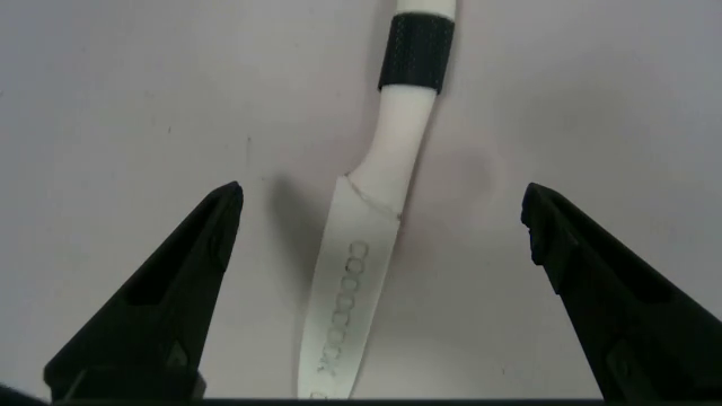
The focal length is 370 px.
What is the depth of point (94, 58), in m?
0.142
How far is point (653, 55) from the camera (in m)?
0.137
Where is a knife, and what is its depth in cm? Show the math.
Location: (369, 193)
Opposite edges: (335, 187), (403, 207)
Span in pixels = √((403 − 335)² + (207 − 187)²) = 71 px
Actual span ≈ 2.7 cm
Depth = focal length × actual span ÷ span in pixels = 370 × 2.7 ÷ 71 = 14.1 cm
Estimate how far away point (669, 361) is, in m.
0.063
